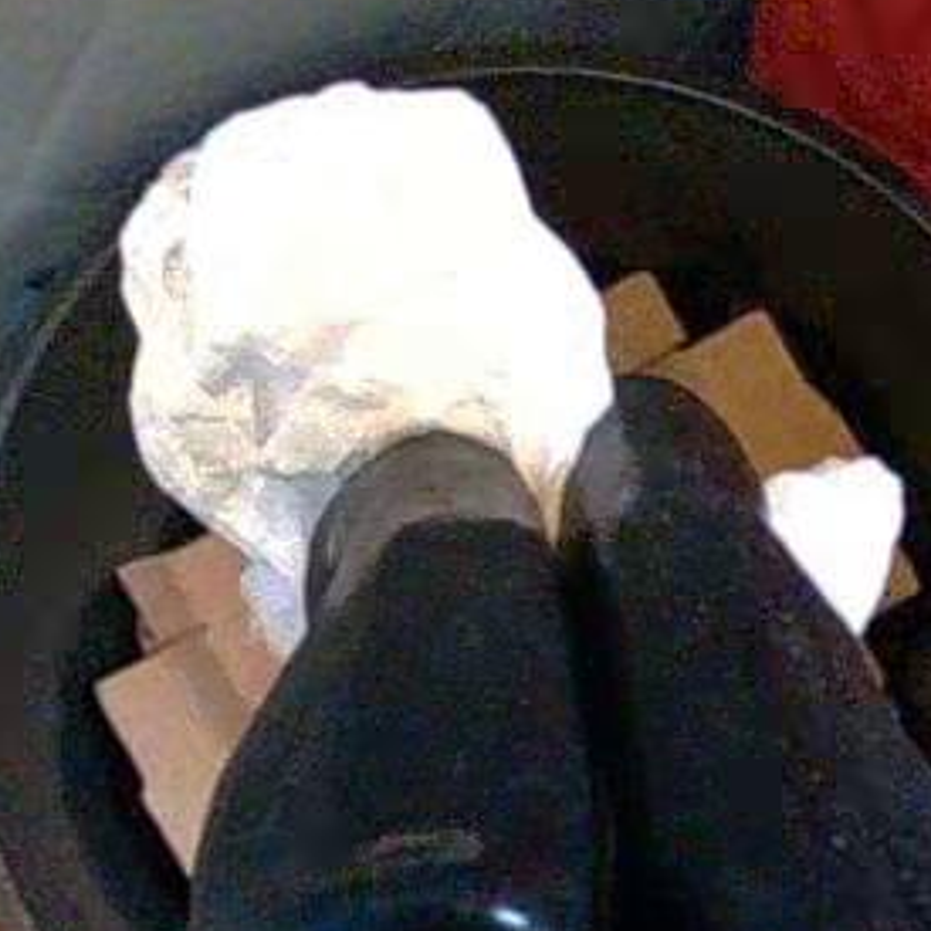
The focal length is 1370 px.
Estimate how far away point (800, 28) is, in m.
0.322
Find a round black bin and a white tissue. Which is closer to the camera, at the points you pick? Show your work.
Round black bin: pixel (709, 191), depth ≈ 36.5 cm
White tissue: pixel (350, 279), depth ≈ 9.1 cm
Depths: 9.1 < 36.5
Answer: white tissue
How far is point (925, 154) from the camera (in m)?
0.327
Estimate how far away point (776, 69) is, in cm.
33.9
